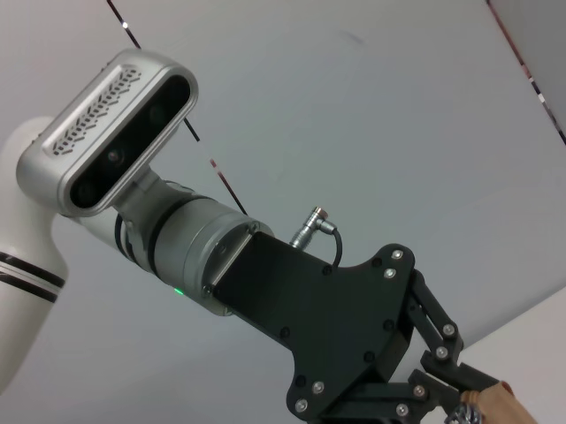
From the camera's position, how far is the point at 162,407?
0.690 m

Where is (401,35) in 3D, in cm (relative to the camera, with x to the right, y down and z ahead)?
(14.2, -22.5, 68.2)

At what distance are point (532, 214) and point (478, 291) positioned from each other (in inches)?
4.96

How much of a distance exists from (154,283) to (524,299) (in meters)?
0.491

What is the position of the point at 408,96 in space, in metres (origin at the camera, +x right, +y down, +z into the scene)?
(0.153, -0.150, 0.690)

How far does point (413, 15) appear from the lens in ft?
2.236

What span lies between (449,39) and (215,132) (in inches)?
12.64

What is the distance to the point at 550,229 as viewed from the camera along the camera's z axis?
0.725m

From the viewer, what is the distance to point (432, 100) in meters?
0.693

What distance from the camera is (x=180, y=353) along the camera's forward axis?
2.258 feet

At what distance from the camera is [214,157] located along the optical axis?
2.204 feet

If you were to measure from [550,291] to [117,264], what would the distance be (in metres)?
0.571

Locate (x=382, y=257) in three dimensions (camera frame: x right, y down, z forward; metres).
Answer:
(0.045, 0.021, 0.255)

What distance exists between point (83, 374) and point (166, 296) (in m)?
0.141

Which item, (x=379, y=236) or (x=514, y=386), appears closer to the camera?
(x=514, y=386)

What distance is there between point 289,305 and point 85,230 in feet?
1.550

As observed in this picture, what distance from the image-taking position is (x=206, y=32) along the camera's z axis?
0.659 metres

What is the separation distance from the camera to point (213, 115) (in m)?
0.667

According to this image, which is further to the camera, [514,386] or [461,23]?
[461,23]

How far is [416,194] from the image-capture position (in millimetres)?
703

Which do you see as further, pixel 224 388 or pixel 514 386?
pixel 224 388
